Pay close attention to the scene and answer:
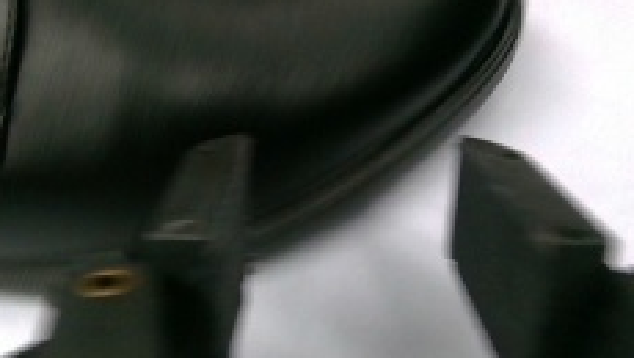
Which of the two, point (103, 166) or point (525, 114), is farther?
point (525, 114)

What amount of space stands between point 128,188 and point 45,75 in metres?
0.04

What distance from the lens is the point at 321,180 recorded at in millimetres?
139

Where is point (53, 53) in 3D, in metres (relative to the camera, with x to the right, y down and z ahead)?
(-0.065, -0.031, 0.142)

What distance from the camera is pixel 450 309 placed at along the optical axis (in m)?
0.15

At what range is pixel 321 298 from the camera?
0.509ft

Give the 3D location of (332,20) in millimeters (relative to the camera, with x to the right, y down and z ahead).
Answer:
(4, -40, 149)

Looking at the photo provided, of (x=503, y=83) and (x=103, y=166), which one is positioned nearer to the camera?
(x=103, y=166)

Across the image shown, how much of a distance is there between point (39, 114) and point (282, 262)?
0.231ft

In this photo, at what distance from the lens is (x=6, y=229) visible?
122mm

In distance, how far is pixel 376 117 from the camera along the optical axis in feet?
0.47

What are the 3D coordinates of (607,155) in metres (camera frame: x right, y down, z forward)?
(0.082, -0.007, 0.172)

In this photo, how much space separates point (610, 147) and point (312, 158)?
92 mm

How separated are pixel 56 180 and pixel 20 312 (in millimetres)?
45

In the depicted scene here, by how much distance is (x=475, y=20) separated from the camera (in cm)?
15.5

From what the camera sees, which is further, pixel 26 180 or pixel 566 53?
pixel 566 53

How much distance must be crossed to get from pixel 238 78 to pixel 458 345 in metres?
0.08

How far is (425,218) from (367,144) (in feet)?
0.11

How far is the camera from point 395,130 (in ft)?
0.48

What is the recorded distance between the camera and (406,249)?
0.16 metres

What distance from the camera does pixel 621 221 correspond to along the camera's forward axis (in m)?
0.16
